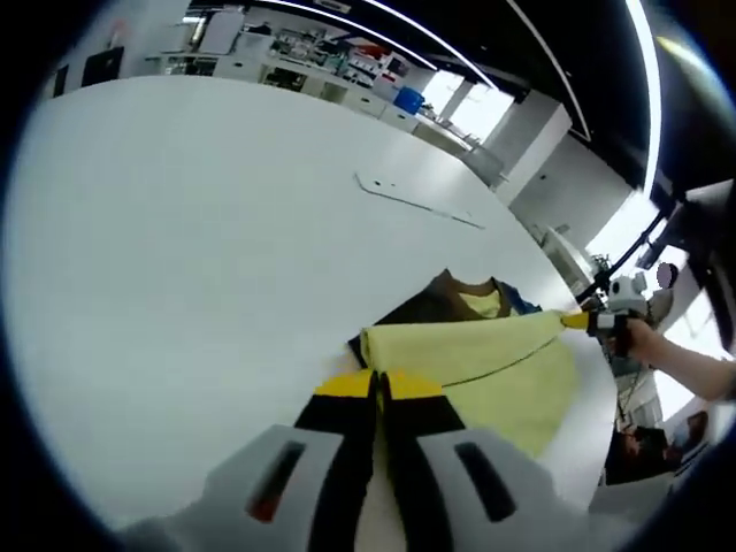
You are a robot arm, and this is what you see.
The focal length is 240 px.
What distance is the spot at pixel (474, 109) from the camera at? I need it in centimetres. 465.3 centimetres
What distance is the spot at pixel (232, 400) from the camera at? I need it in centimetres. 9.7 centimetres
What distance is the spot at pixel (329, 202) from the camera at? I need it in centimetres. 25.7 centimetres
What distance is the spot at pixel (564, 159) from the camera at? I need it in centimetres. 349.6 centimetres
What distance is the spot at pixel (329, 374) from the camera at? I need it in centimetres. 13.6 centimetres
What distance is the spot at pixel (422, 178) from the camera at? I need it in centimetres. 48.2 centimetres
